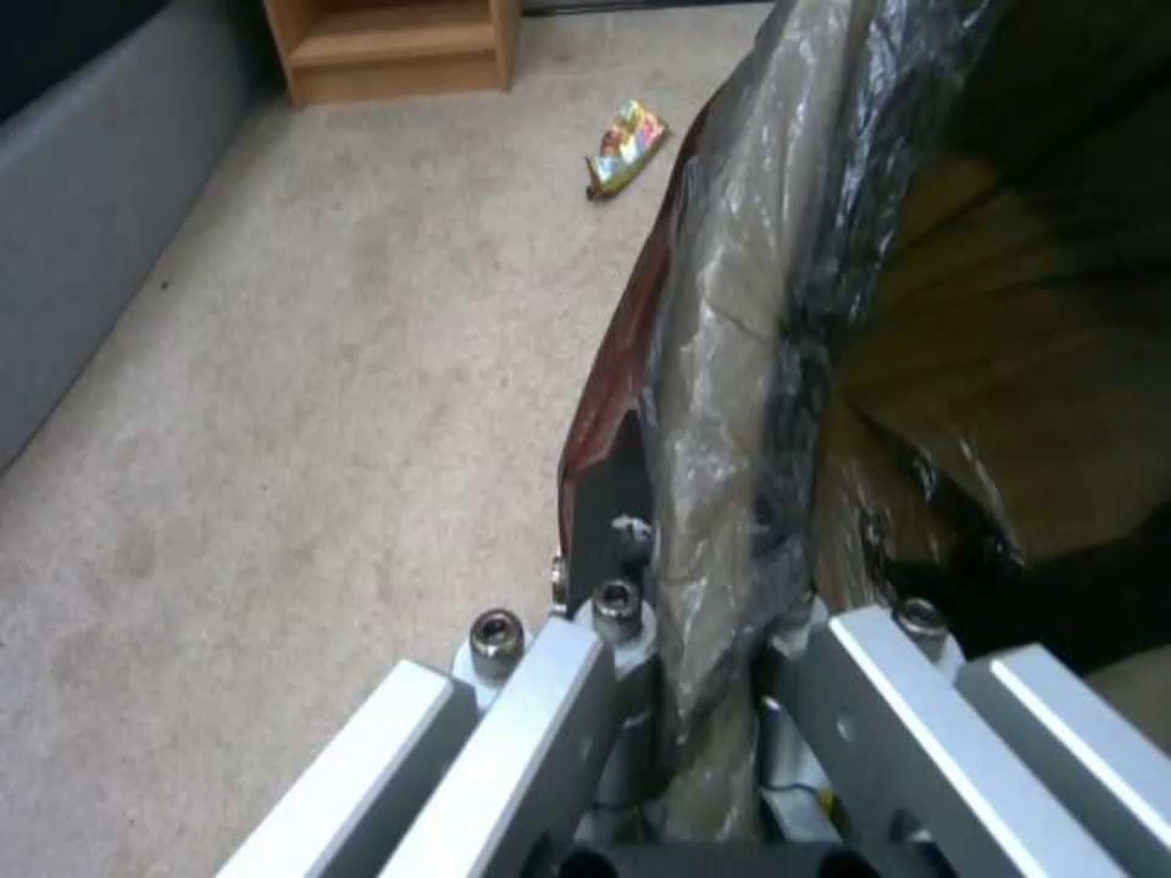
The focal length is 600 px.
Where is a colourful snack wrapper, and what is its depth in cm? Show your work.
Pixel: (636, 132)
Endpoints: (601, 141), (640, 169)
Size in pixels = √((640 − 601)² + (169 − 141)²) = 48 px
Actual size ≈ 6.7 cm
Distance = focal length × actual size ÷ size in pixels = 600 × 6.7 ÷ 48 = 83.8 cm
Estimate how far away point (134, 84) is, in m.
0.765
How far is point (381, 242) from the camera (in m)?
0.817
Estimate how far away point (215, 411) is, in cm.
64.6
